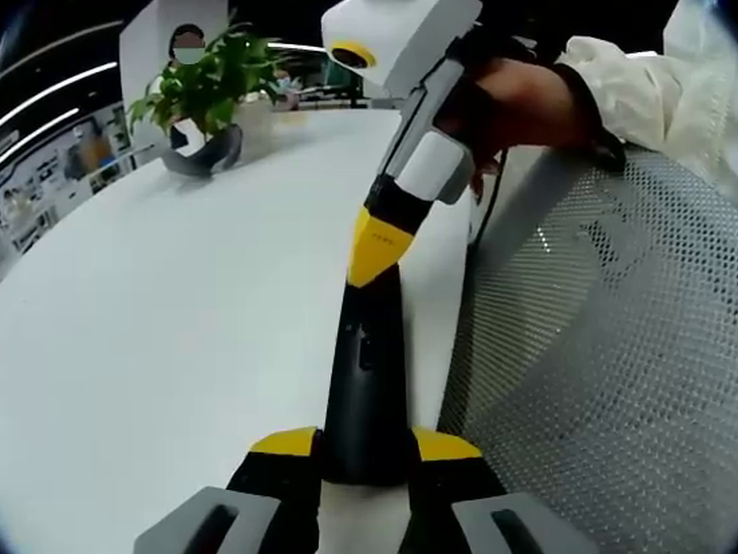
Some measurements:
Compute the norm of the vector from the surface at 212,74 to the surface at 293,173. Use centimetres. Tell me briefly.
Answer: roughly 28.4 centimeters
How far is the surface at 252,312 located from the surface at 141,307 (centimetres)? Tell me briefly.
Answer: It comes to 11.8 centimeters.
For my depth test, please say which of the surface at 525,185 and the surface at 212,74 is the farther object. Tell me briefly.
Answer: The surface at 212,74, by depth.
